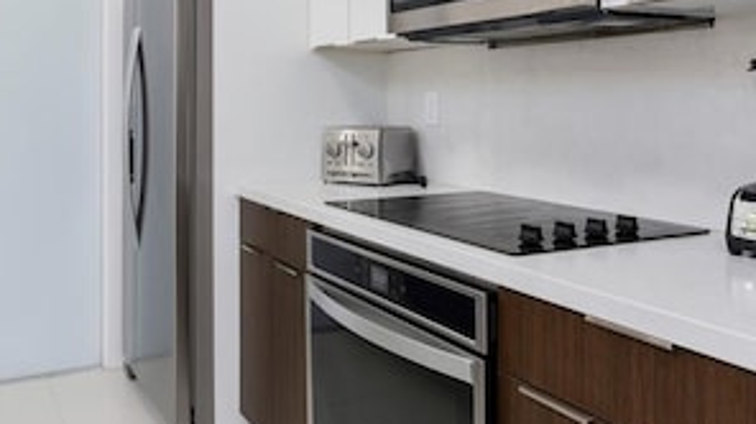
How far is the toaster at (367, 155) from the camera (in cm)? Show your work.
Edges: (321, 155), (420, 155)
Real span: about 33.8 cm
Span in pixels = 420 - 321 = 99 px
Focal length: about 740 px
Distance from the camera = focal length * real span / span in pixels = 740 * 33.8 / 99 = 252.6 cm
